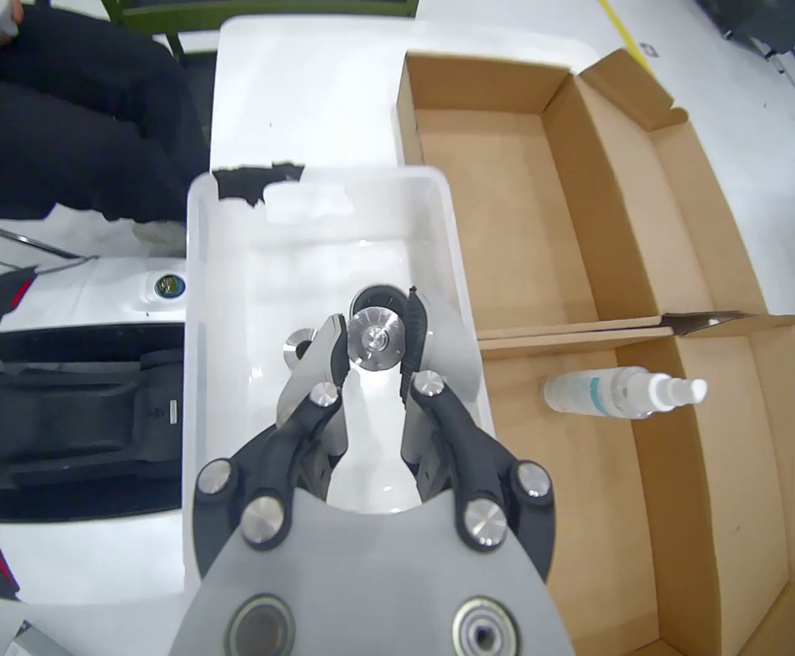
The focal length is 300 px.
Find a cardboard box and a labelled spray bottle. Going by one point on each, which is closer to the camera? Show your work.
Cardboard box: at (683, 497), depth ≈ 25.1 cm
Labelled spray bottle: at (612, 391), depth ≈ 21.9 cm
Depths: 21.9 < 25.1
Closer: labelled spray bottle
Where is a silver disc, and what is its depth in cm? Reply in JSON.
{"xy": [372, 341], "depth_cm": 12.4}
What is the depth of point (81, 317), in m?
0.467
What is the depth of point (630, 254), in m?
0.292
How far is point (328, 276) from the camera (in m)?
0.308
